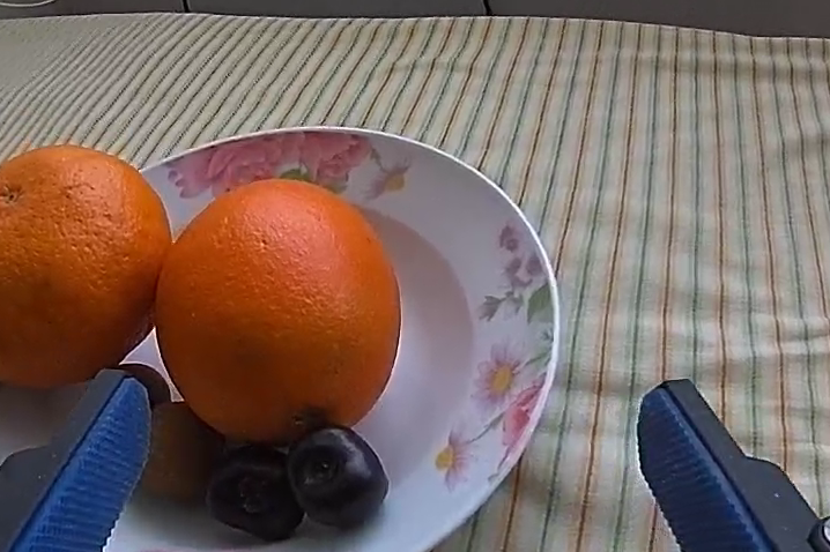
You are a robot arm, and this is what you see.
Which of the small dark round plum-like fruit at pixel (334, 472) or the big orange at pixel (276, 316) would a compact lightbox more easily hold for photographing? Answer: the small dark round plum-like fruit
With a single light equally far from each, which of the big orange at pixel (276, 316) or the small dark round plum-like fruit at pixel (334, 472) would shade a tinier patch of the surface behind it? Answer: the small dark round plum-like fruit
If the gripper ignored the item closer to the image's bottom edge, which of the big orange at pixel (276, 316) or the small dark round plum-like fruit at pixel (334, 472) would it pick? Answer: the big orange
